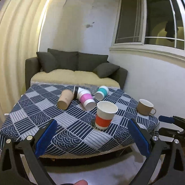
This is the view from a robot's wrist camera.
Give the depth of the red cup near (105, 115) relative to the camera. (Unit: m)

~0.272 m

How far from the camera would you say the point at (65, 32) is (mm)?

~1256 mm

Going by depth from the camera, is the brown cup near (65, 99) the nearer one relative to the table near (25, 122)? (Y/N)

N

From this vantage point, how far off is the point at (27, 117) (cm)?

~26.8 cm

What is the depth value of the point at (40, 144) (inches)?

~2.4 in

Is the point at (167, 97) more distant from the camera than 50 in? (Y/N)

N

